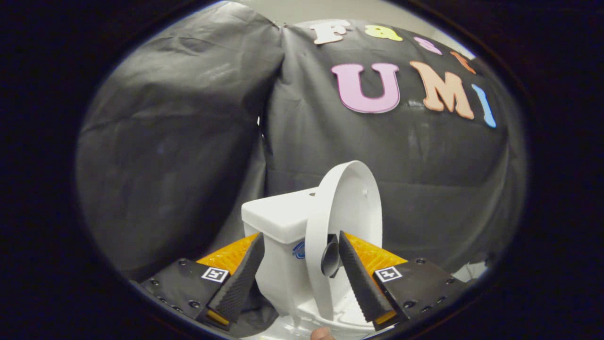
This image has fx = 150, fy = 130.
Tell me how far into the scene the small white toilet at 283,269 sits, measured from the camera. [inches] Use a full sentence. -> Measured from the camera, the small white toilet at 283,269 is 7.5 in away.
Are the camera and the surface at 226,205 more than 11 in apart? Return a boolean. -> true
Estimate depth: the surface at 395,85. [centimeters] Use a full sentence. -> The estimated depth of the surface at 395,85 from the camera is 47.2 cm.
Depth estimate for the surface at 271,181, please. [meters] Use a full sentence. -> In this image, the depth of the surface at 271,181 is roughly 0.660 m.
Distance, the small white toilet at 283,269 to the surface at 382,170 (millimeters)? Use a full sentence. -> The segment joining the small white toilet at 283,269 and the surface at 382,170 has a length of 548 mm.
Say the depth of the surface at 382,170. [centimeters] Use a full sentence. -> Along the camera's viewing axis, the surface at 382,170 is 57.3 cm out.
